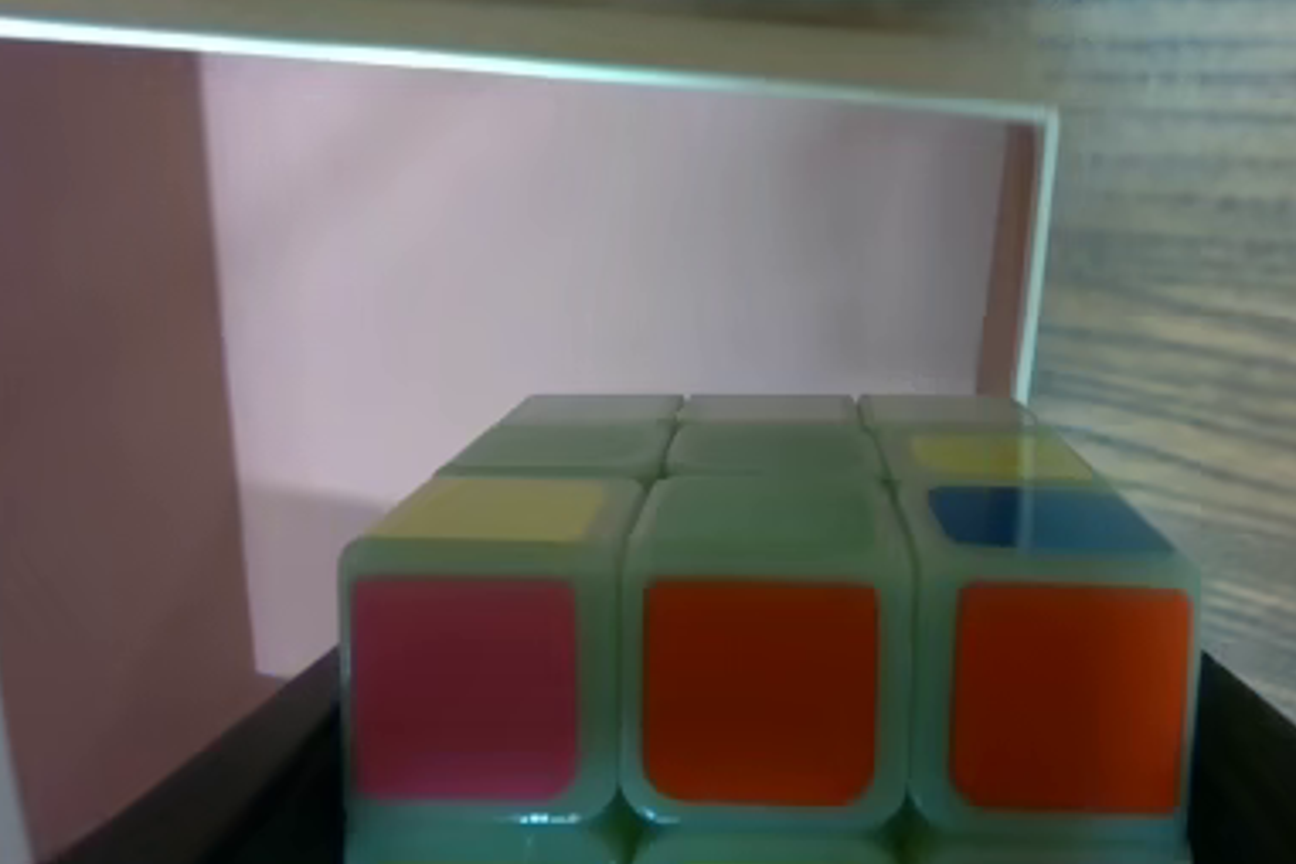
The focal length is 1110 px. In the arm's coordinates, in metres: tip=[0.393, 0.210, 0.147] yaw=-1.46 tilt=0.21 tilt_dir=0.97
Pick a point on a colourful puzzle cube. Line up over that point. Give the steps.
Colourful puzzle cube: pixel (1056, 586)
Spot straight below the gripper: (870, 233)
Offset right in the picture ~ 0.023 m
Offset up in the picture ~ 0.023 m (as if seen from straight overhead; perspective puts the point's pixel below the landing spot)
Picture right, in the arm's axes = (cos(yaw), sin(yaw)) = (cos(-1.46), sin(-1.46)) = (0.111, -0.994)
Picture up, in the arm's axes = (-sin(yaw), cos(yaw)) = (0.994, 0.111)
Move = offset right * picture right + offset up * picture up = 0.023 * (0.111, -0.994) + 0.023 * (0.994, 0.111) = (0.025, -0.020) m
New position = tip + move = (0.393, 0.210) + (0.025, -0.020) = (0.418, 0.190) m
Distance to move = sqrt(0.025**2 + (-0.020)**2) = 0.032 m
Lined up already (within 0.02 m)? 0.032 >= 0.02, so no
